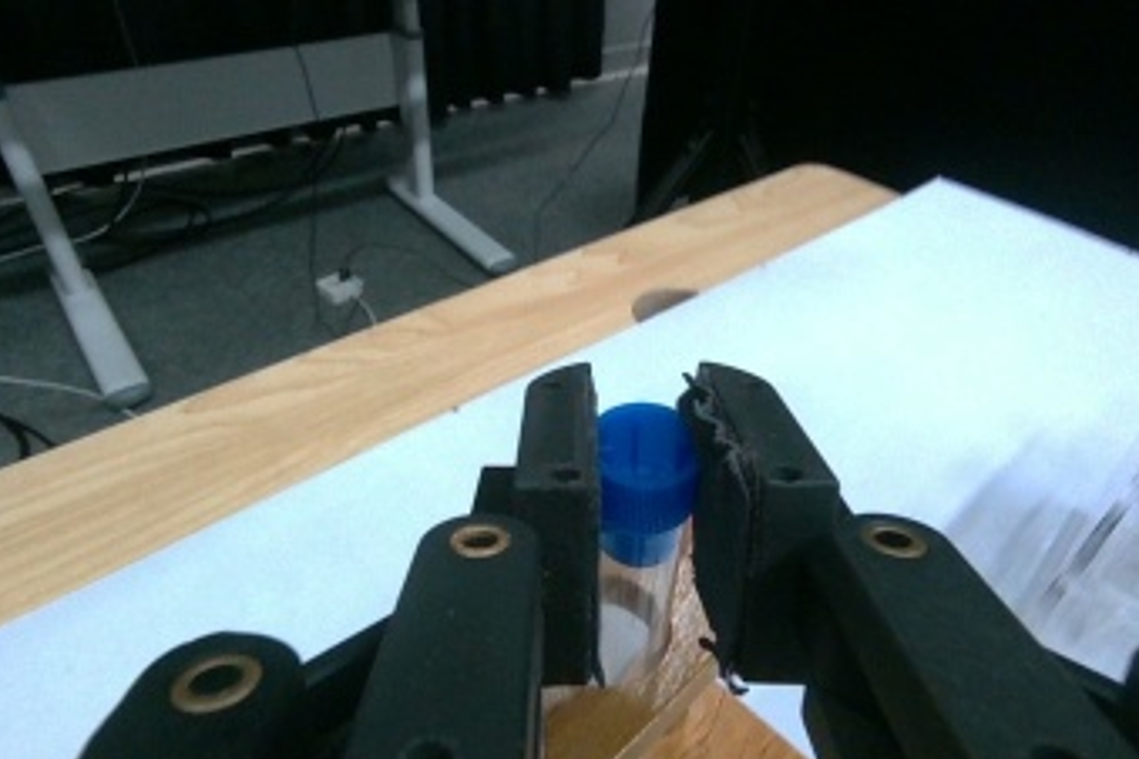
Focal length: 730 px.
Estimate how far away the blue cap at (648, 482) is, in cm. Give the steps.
Actual size ≈ 2.1 cm
Edge pixels: (648, 404), (648, 565)
Size in pixels = 565 − 404 = 161 px
Distance from the camera = focal length × actual size ÷ size in pixels = 730 × 2.1 ÷ 161 = 9.5 cm
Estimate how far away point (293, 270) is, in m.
1.526
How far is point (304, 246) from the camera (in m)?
1.599
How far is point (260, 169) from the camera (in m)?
1.881
